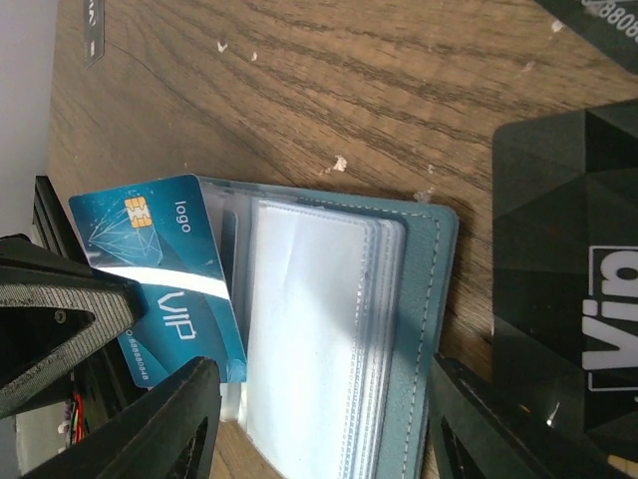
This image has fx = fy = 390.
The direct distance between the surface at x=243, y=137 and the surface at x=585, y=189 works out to 12.8cm.
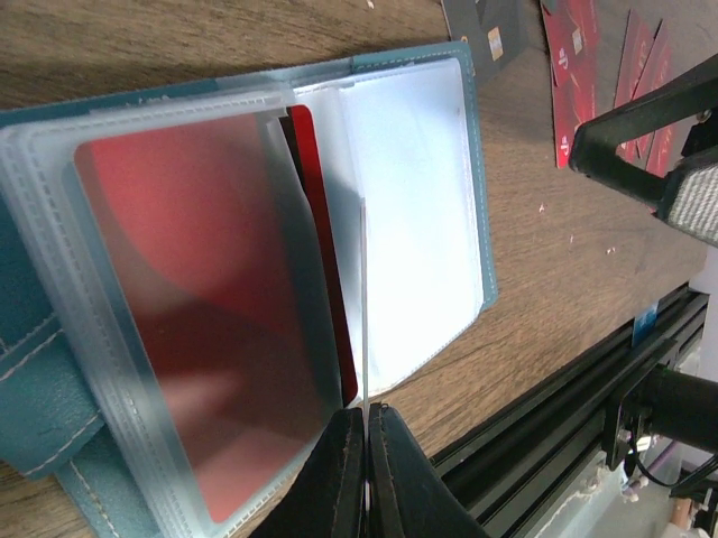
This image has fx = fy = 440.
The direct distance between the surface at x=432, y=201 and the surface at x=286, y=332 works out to 6.9cm.
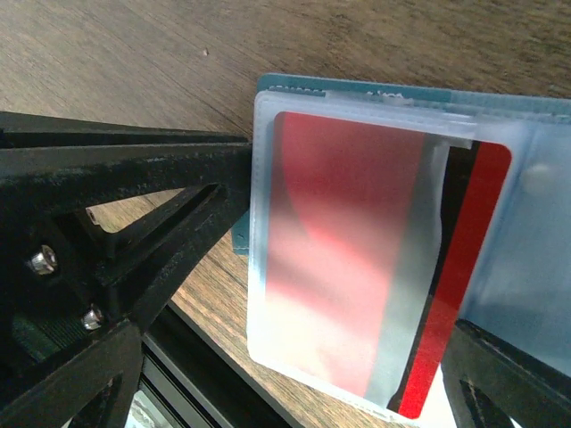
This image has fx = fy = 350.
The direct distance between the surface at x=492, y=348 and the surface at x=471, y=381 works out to 1.2cm.
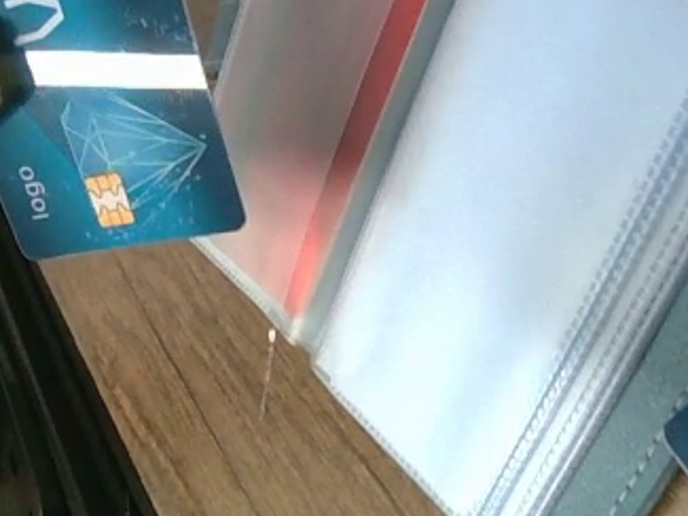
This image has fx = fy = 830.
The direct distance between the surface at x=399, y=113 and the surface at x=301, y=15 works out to 4.1cm.
